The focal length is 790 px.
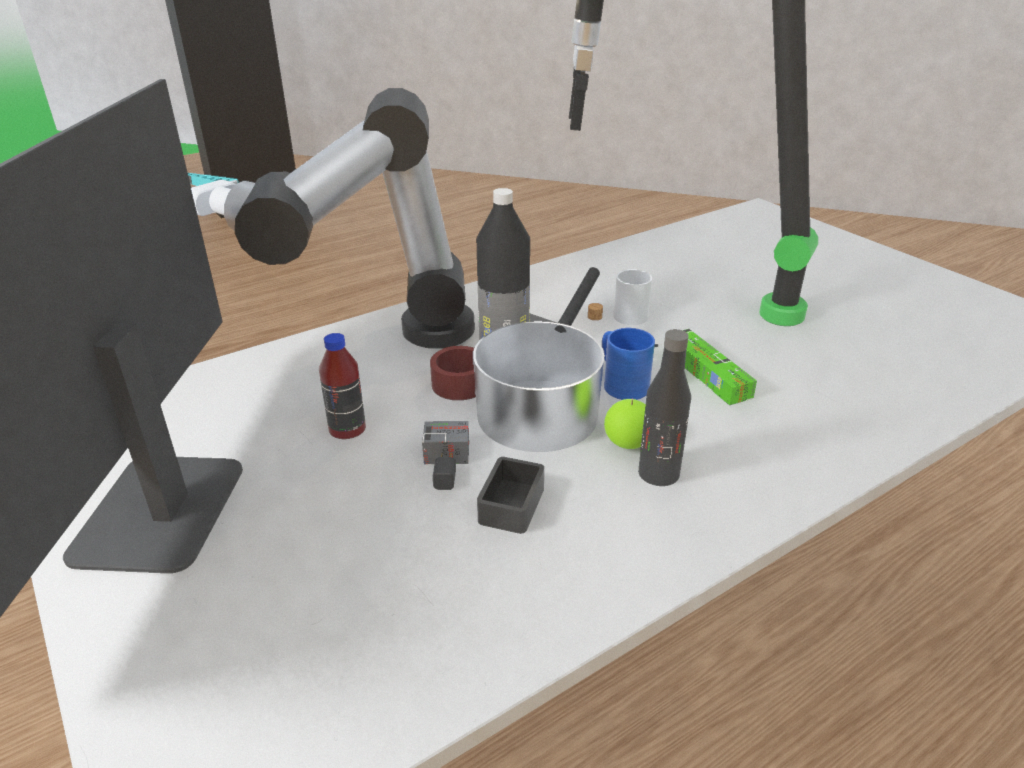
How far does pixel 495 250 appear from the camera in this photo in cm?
123.8

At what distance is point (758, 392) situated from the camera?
51.72 inches

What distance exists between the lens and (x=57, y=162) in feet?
2.71

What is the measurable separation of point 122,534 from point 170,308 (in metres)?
0.31

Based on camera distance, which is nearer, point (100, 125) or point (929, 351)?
point (100, 125)

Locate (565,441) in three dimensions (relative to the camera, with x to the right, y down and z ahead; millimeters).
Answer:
(80, 87, 1181)

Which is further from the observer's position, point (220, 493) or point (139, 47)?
point (139, 47)

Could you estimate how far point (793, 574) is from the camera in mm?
2096

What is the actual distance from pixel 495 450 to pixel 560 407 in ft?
0.41

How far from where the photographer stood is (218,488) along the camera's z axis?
43.34 inches

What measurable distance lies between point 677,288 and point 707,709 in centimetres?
94.3

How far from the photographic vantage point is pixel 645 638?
926 millimetres

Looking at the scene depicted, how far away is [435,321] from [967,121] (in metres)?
3.64

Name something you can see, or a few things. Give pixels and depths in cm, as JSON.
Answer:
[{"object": "bottle", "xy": [341, 389], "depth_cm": 116.0}]

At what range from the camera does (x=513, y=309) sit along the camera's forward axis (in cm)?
129.8

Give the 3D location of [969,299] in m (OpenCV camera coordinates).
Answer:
(0.926, -0.171, 1.590)

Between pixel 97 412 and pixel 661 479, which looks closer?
pixel 97 412

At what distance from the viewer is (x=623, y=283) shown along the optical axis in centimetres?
146.7
